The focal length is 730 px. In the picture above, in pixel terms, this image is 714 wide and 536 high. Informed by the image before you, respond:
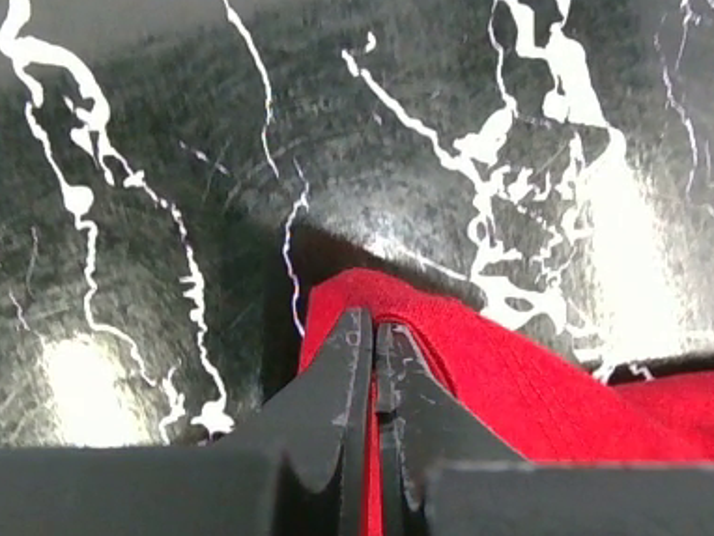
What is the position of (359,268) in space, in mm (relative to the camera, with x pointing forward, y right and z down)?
(206, 1, 0)

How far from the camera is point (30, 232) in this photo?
18.8cm

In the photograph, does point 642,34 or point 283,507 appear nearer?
point 283,507

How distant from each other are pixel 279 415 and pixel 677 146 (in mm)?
176

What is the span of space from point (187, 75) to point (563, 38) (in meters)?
0.11

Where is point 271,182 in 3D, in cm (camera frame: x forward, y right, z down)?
(19.7, -2.3, -2.3)

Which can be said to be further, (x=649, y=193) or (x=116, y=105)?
(x=649, y=193)

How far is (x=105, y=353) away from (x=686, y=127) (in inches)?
7.18

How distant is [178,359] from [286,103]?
2.95 inches

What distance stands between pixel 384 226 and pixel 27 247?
3.68 inches

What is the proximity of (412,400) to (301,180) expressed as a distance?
0.365 ft

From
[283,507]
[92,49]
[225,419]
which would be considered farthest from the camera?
[225,419]

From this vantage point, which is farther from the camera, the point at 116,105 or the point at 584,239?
the point at 584,239

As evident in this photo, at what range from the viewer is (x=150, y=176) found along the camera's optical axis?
19.1cm

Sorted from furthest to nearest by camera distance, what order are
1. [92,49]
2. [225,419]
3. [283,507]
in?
1. [225,419]
2. [92,49]
3. [283,507]

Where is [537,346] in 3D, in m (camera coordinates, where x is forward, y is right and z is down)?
(0.204, 0.051, 0.022)

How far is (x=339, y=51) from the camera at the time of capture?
19.6 cm

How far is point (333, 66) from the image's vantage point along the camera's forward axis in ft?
0.64

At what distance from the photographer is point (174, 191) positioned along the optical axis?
19.3 cm

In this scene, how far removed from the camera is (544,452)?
7.83 inches

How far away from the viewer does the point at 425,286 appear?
0.21 meters

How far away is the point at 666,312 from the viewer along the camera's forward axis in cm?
22.7

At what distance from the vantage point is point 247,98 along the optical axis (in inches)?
7.60
